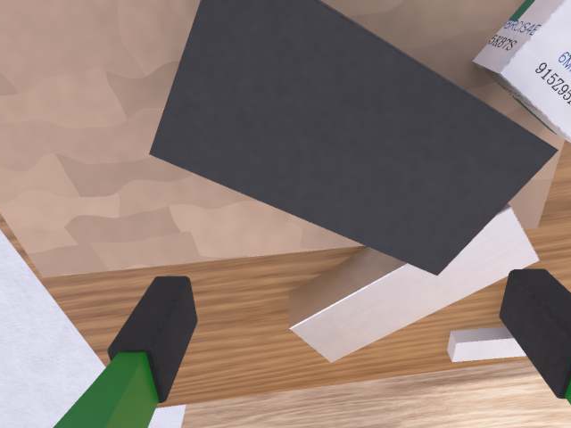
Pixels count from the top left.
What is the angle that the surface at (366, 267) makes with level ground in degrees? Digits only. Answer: 90
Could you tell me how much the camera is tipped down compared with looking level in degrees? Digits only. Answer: 57
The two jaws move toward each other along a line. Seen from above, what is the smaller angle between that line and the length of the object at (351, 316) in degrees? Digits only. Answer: 36
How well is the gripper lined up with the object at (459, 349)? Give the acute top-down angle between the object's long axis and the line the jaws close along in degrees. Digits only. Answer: 3
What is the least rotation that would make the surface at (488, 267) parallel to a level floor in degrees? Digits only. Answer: 0
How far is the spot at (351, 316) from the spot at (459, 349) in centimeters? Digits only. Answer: 16.6
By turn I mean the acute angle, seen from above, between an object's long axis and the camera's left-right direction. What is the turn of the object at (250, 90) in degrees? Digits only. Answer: 27
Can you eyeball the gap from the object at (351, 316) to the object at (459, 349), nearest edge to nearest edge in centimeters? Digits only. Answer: 10.0
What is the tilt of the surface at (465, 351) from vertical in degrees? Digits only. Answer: 90
